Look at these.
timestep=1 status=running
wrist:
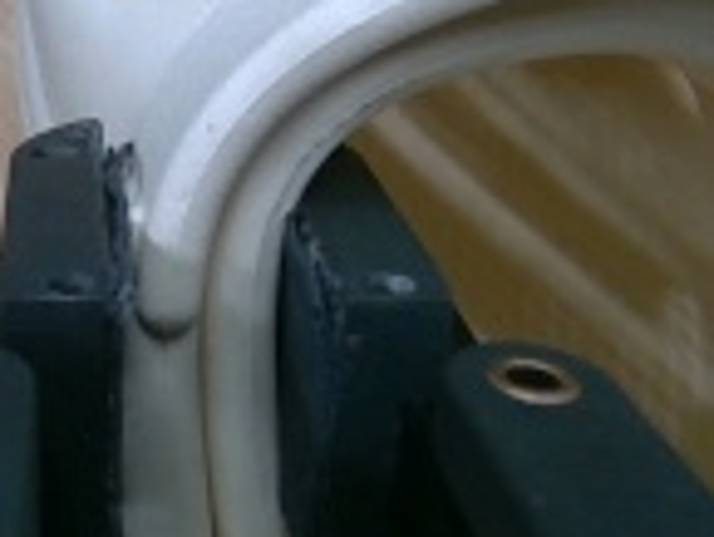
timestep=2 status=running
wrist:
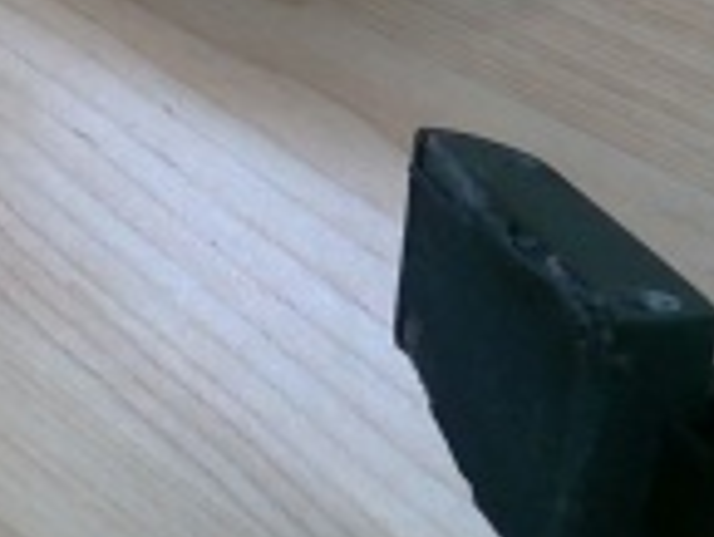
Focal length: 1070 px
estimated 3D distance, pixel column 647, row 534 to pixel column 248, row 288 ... 111 millimeters
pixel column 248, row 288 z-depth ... 188 millimeters
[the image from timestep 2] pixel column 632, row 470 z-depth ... 82 millimeters
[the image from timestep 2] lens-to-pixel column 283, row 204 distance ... 195 millimeters
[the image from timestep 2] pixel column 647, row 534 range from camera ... 85 millimeters
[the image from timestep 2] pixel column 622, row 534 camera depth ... 84 millimeters
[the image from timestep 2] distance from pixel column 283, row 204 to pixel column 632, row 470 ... 120 millimeters
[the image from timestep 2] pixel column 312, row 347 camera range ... 183 millimeters
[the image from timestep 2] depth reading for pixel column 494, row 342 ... 92 millimeters
